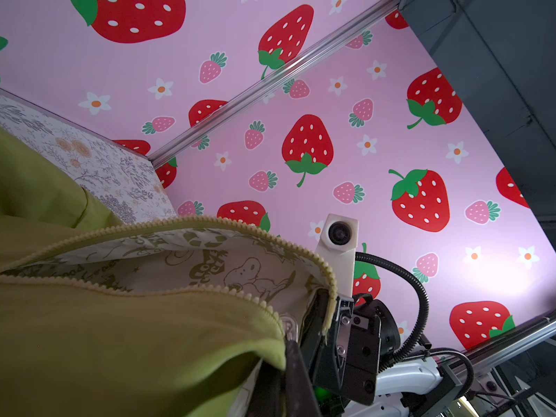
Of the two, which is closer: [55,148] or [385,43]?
[55,148]

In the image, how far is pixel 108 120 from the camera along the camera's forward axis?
0.588 m

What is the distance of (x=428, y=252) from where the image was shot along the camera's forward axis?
2.218 ft

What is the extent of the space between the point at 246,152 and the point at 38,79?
0.472m

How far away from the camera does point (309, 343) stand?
150 mm

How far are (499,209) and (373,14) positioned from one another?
66.3cm

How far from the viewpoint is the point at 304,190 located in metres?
0.740

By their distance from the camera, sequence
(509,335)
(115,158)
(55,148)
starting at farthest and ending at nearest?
(509,335) → (115,158) → (55,148)

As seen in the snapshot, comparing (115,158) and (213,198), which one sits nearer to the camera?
(115,158)

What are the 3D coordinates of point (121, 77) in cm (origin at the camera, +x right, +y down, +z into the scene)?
(-33.5, -26.1, 51.8)

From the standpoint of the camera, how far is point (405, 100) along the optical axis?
718 millimetres

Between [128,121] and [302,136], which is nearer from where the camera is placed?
[128,121]

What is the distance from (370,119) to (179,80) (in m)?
0.553

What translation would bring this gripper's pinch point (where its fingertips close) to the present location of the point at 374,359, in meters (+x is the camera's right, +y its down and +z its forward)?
(0.070, 0.050, 0.075)

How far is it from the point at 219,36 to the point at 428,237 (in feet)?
2.454

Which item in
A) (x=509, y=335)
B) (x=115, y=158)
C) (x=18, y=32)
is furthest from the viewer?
(x=509, y=335)

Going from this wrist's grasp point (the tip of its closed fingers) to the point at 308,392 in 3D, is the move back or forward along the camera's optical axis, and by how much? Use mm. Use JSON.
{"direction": "back", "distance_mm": 30}

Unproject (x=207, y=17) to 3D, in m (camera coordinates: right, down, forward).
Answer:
(-0.147, -0.375, 0.512)

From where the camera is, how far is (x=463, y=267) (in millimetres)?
660

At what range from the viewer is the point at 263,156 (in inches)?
30.19

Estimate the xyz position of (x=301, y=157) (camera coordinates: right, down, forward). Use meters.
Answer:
(0.075, -0.150, 0.749)

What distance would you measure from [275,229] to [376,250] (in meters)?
0.319

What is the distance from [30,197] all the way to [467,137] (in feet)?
3.169

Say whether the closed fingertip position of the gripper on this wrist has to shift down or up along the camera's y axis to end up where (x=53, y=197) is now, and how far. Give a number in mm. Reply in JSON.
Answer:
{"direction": "up", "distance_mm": 68}

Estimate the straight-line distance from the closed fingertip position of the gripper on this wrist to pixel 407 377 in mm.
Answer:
360

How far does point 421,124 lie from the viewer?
0.705m

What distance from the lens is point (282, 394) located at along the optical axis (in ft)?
0.206
